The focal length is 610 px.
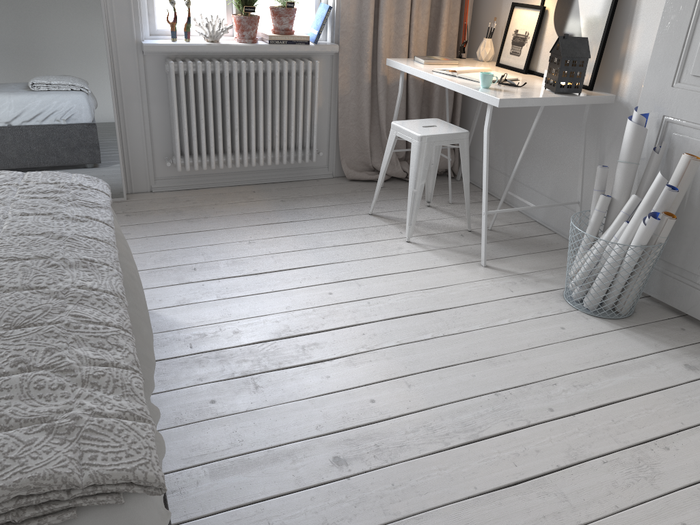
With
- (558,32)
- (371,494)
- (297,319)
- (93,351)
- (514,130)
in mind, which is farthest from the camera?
(514,130)

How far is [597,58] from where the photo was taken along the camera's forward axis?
2.79 m

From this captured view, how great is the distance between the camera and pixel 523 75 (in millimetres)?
3144

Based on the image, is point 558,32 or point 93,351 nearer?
point 93,351

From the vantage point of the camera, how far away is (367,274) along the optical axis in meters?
2.73

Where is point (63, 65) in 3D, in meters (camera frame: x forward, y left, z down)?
(3.01, 1.42, -0.96)

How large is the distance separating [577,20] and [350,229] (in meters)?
1.49

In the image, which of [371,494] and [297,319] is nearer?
[371,494]

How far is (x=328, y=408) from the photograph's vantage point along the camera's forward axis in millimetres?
1901

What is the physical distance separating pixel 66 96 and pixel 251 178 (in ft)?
3.60

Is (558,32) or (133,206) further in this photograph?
(133,206)

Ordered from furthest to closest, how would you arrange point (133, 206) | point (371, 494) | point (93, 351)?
point (133, 206)
point (371, 494)
point (93, 351)

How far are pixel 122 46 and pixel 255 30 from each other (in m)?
0.70

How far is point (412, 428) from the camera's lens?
1.84 metres

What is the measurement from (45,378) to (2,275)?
1.31 feet

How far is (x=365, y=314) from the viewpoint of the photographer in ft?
7.92

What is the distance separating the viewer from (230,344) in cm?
218

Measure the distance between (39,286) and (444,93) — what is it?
3.02 meters

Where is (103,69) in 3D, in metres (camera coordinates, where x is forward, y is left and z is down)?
(3.08, 1.25, -0.97)

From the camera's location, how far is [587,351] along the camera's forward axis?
2.27 metres

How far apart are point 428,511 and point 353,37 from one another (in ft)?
9.04

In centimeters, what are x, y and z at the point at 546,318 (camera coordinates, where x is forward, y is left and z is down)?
(246, -80, 24)

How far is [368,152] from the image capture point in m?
3.80
